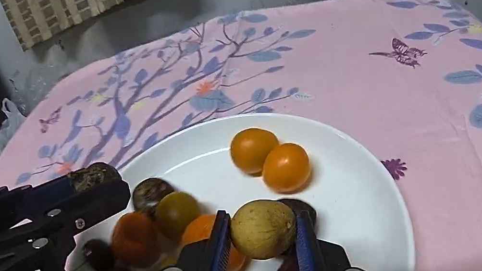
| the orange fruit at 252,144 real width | 3.3 cm |
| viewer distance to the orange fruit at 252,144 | 23.6 cm |
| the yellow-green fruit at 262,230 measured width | 2.5 cm |
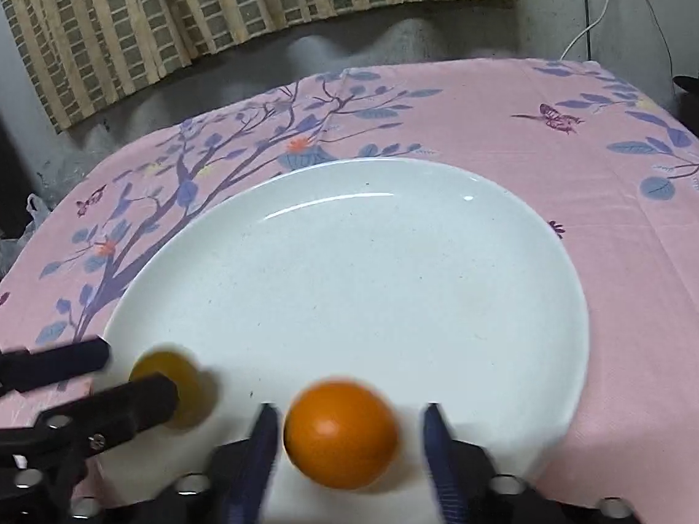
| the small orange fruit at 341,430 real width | 3.8 cm |
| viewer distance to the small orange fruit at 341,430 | 11.4 cm |
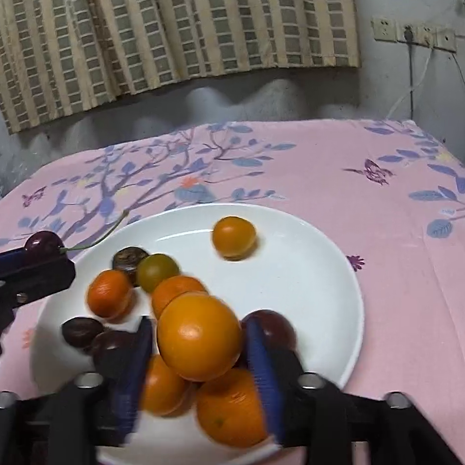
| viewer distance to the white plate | 24.0 cm |
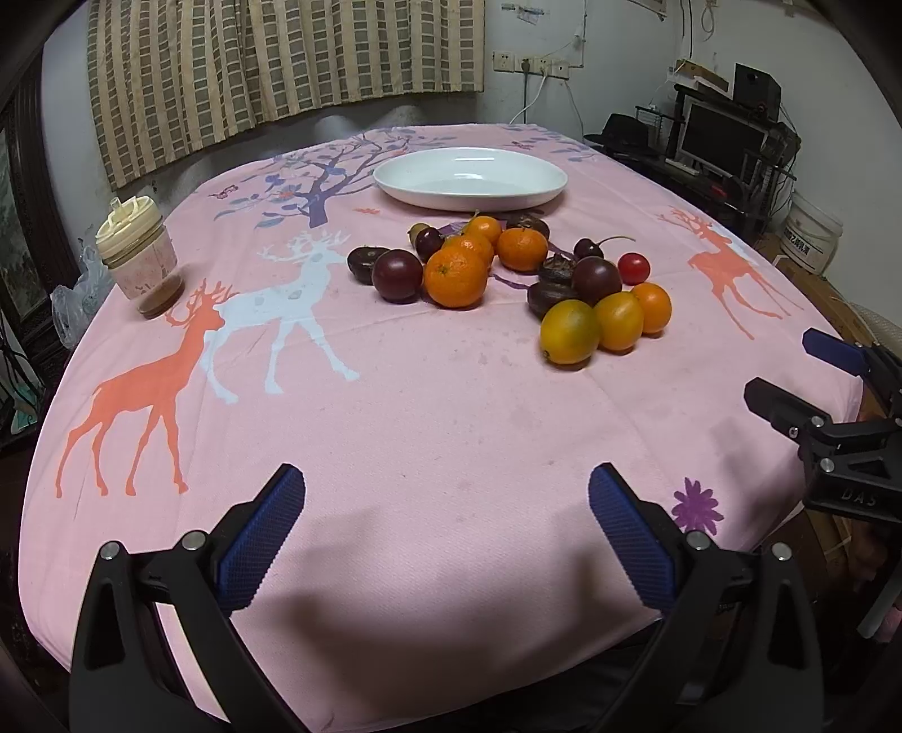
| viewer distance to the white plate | 44.6 cm |
